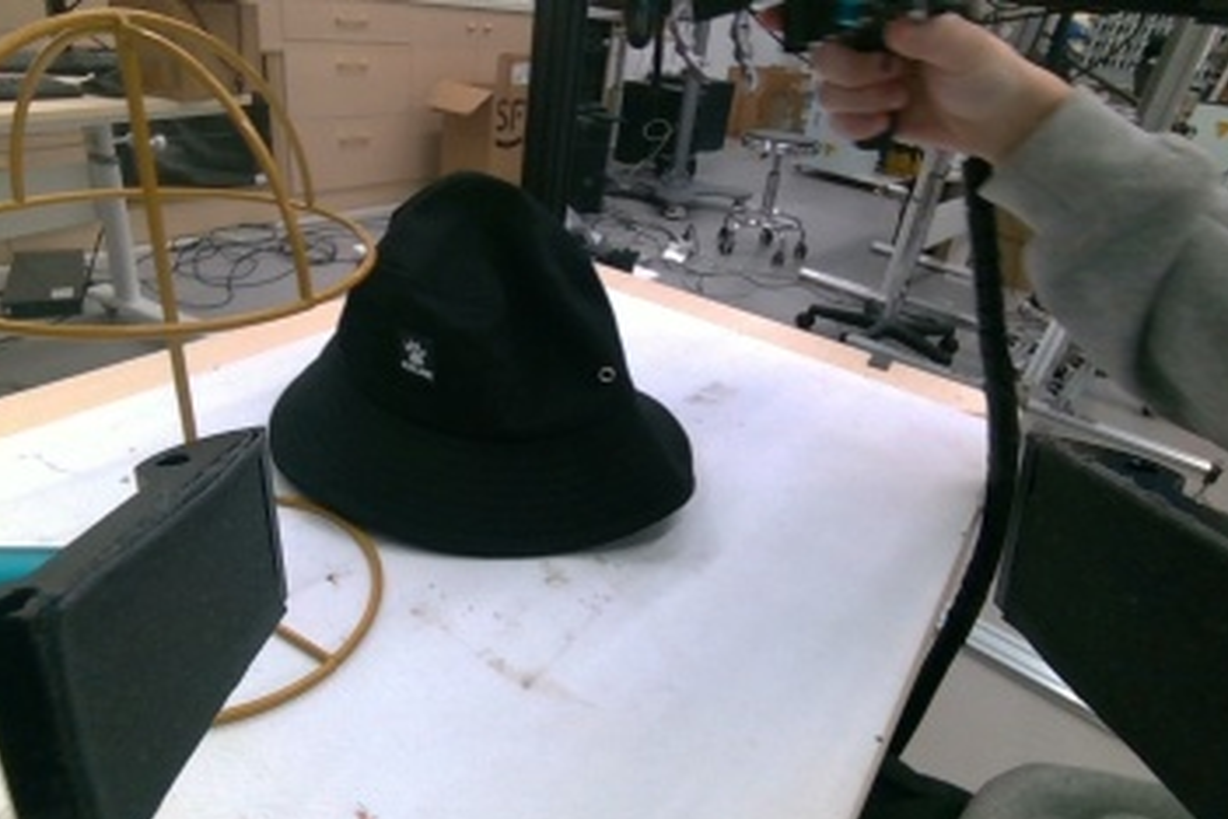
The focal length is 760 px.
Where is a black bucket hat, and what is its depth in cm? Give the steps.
Location: (477, 376)
Opposite edges: (421, 548), (593, 272)
Apparent size = √((593 - 421)² + (548 - 272)²) = 325 px
Real size ≈ 19.3 cm
Distance from the camera = focal length · real size / apparent size = 760 · 19.3 / 325 = 45.1 cm
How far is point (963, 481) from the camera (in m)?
0.562
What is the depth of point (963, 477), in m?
0.565
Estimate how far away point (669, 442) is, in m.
0.489
